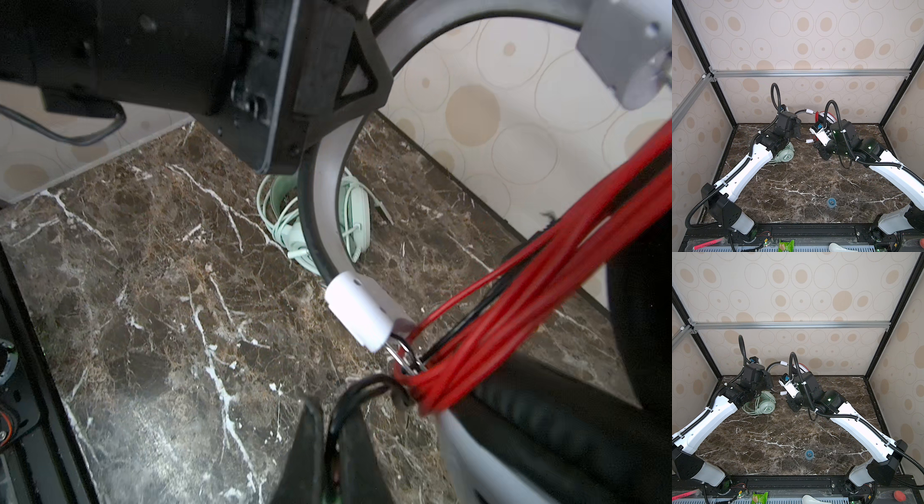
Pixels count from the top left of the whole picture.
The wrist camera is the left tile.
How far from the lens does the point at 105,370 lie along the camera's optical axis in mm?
380

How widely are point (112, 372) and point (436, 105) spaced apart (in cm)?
68.6

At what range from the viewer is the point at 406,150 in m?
0.60

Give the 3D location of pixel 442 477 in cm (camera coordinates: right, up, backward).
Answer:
(13.5, -26.8, -36.6)

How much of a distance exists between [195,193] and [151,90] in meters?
0.48

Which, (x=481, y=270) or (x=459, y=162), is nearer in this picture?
(x=481, y=270)

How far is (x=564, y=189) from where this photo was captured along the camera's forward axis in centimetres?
47.3

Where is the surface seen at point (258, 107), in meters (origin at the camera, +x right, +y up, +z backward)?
(-0.023, 0.041, -0.085)

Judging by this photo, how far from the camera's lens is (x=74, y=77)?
67mm

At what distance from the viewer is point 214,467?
34.8 centimetres

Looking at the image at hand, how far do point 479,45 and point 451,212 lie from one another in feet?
0.84

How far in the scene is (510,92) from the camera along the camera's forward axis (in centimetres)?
45.8

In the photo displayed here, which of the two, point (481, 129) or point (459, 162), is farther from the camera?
point (459, 162)

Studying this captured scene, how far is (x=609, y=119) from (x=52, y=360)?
0.81m

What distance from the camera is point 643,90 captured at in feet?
0.36

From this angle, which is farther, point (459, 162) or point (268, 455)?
point (459, 162)

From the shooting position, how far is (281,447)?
363 mm
